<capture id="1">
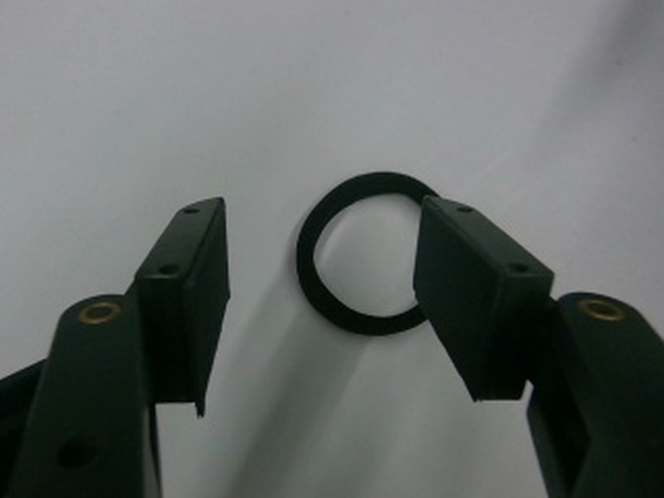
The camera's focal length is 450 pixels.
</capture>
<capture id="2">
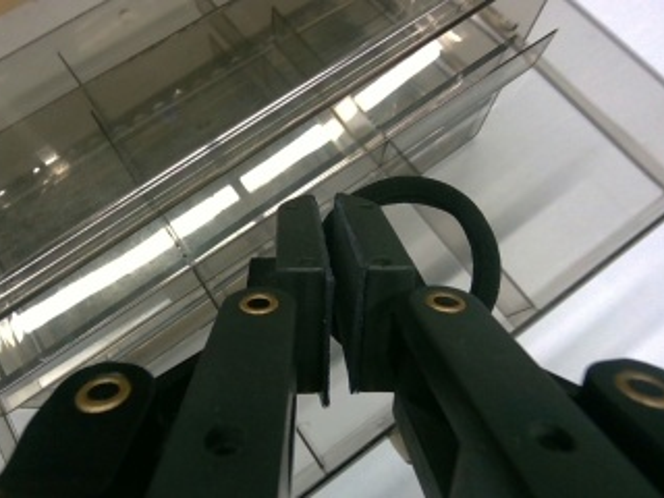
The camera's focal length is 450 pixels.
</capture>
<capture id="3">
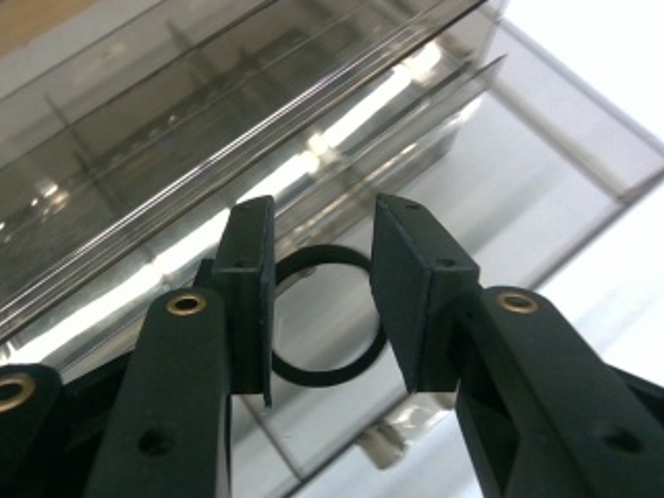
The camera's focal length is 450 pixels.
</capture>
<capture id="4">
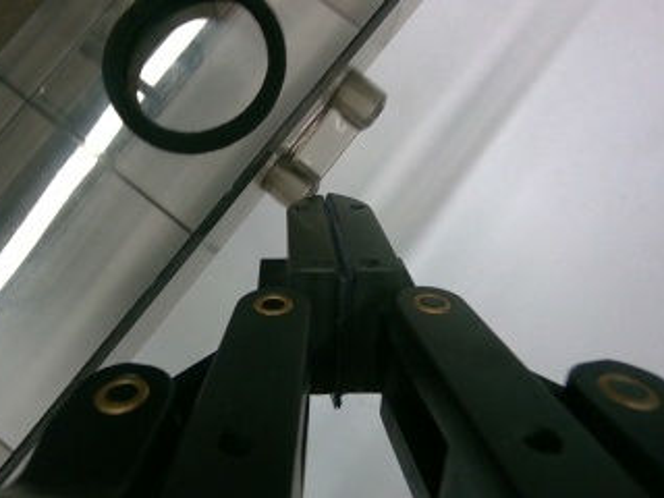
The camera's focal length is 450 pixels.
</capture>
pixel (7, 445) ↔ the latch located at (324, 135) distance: 17.8cm.
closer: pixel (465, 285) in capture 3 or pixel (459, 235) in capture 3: Pixel (465, 285) in capture 3.
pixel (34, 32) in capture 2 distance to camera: 28.1cm.
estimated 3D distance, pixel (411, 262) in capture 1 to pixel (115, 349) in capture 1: 9.3cm.
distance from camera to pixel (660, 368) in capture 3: 21.2cm.
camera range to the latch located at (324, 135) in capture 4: 10.7cm.
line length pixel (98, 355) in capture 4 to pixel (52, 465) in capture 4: 14.4cm.
